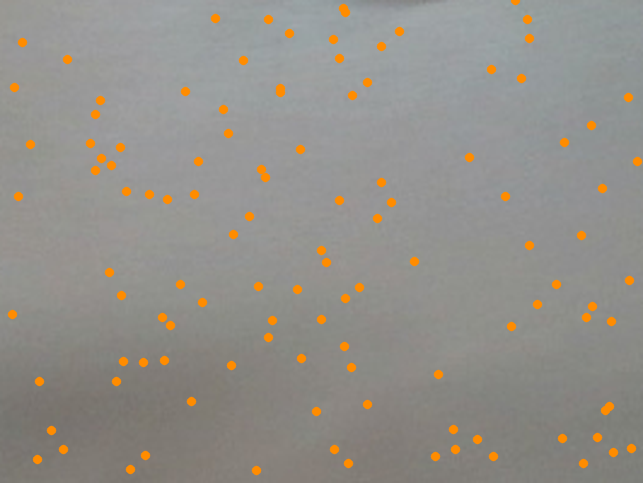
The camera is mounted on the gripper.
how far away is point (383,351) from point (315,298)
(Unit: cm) 2.3 cm
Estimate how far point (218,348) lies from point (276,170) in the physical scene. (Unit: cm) 4.9 cm
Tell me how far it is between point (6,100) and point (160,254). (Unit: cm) 5.5 cm
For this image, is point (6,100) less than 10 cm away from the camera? no
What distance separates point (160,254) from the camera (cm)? 24.1 cm
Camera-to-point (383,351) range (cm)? 25.1 cm
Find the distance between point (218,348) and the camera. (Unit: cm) 24.5 cm
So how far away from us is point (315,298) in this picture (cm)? 24.7 cm
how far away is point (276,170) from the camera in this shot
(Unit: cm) 24.3 cm
